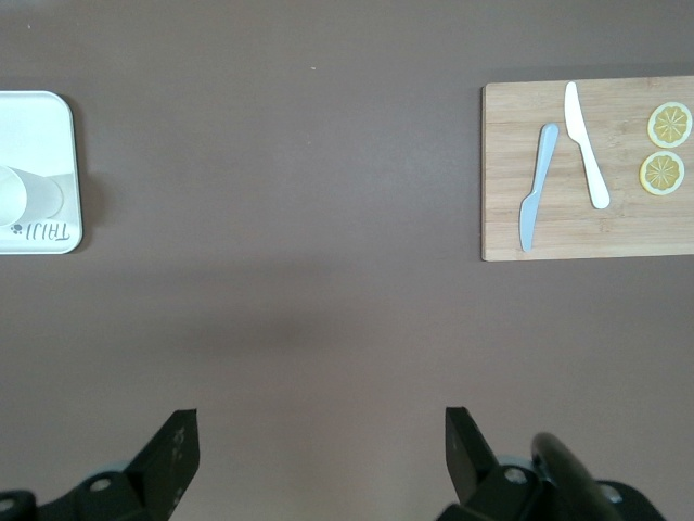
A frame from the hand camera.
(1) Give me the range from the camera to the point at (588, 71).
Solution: 570 mm
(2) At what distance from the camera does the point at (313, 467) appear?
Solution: 638 mm
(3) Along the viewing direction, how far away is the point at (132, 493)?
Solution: 102 mm
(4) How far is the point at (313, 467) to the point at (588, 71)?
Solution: 694 mm
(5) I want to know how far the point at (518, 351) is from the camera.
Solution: 617 mm
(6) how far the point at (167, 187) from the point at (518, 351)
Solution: 559 mm
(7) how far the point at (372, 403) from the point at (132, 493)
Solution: 554 mm
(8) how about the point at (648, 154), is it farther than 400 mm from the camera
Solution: yes
